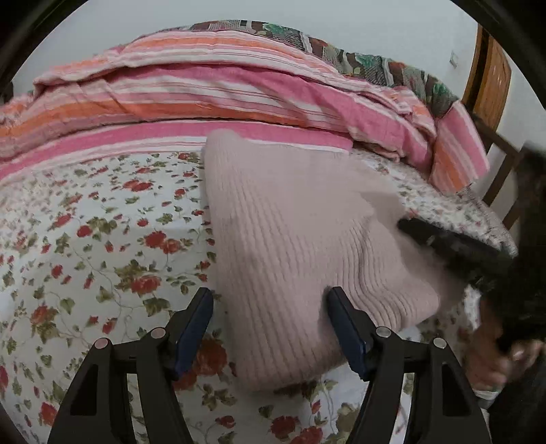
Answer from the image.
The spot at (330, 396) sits 9.1 centimeters from the camera.
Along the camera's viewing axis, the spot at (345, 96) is 34.9 centimeters out.
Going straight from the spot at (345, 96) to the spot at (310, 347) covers 45.9 centimeters.
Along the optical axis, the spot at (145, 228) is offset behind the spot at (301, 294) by 5.8 centimeters.
